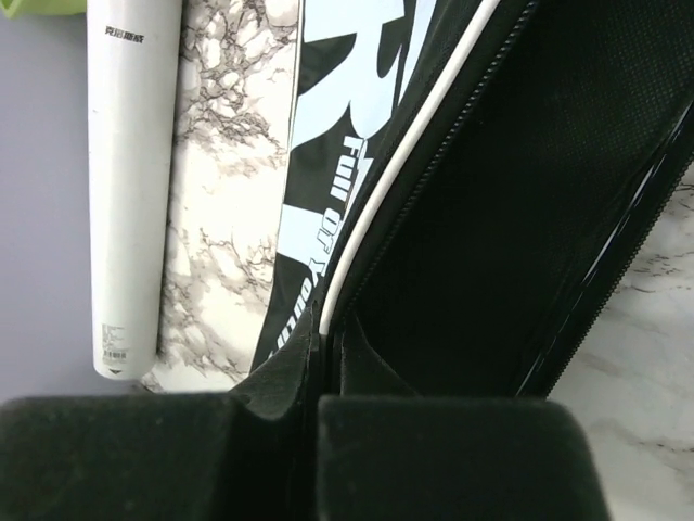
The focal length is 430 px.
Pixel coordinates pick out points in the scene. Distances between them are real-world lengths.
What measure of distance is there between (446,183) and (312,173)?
0.385 ft

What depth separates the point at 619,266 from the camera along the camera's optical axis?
0.150 meters

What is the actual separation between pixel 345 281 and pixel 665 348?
122mm

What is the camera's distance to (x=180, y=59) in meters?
0.363

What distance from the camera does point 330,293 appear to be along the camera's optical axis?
0.391 ft

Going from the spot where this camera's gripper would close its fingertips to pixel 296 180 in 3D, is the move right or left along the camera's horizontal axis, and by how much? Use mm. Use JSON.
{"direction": "left", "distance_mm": 28}

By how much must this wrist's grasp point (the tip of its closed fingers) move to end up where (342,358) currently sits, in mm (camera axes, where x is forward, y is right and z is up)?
(-51, 4, -2)

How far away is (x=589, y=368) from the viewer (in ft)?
0.555

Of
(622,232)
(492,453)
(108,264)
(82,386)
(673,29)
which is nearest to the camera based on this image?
(492,453)

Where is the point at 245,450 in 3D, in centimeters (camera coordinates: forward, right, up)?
(4.1, -1.0, -1.8)

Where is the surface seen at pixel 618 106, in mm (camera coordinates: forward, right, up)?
(137, 87, 51)

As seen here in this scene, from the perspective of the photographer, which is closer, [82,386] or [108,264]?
[108,264]

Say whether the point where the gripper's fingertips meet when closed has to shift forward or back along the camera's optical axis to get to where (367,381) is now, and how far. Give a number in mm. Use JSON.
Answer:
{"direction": "back", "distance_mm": 65}

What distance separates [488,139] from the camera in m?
0.152

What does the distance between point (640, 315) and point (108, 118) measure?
381 mm

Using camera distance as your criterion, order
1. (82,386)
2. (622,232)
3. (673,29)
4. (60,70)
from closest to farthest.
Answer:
(673,29) → (622,232) → (60,70) → (82,386)

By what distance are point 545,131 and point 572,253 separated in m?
0.045

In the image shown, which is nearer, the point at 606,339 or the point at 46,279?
the point at 606,339

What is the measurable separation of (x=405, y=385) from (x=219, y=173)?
0.303 metres

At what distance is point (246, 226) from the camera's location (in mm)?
329

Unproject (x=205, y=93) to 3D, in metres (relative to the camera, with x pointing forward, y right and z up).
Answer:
(0.343, -0.117, 0.137)

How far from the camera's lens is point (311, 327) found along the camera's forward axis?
0.123m

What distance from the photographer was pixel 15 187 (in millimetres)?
505

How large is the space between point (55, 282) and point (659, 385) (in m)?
0.627

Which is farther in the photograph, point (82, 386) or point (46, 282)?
point (82, 386)

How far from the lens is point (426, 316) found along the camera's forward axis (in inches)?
6.86

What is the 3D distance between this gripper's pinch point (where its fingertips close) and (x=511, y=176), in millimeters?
82
